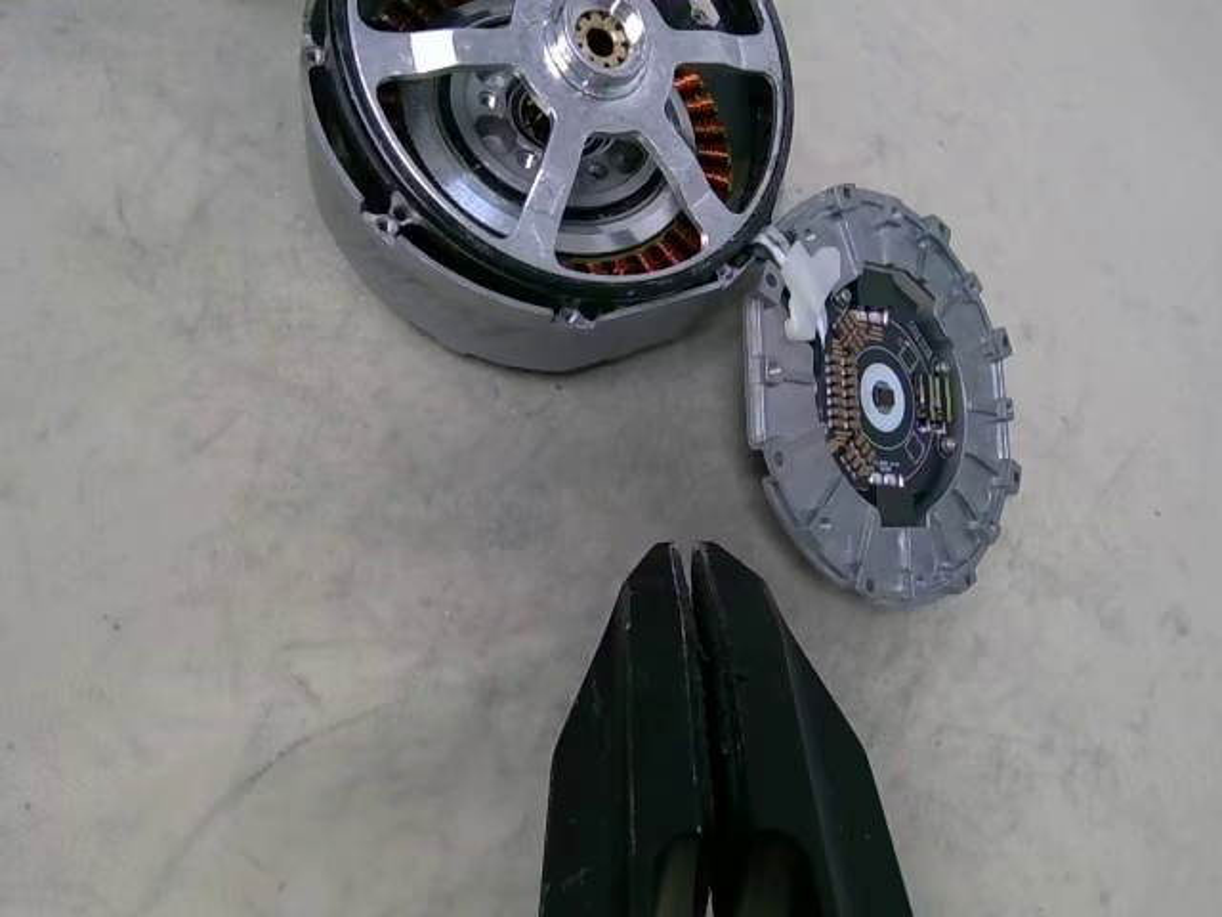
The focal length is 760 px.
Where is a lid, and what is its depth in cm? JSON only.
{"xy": [881, 411], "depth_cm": 15.6}
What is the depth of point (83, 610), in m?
0.103
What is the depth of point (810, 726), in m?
0.067
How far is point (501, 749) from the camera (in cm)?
11.6
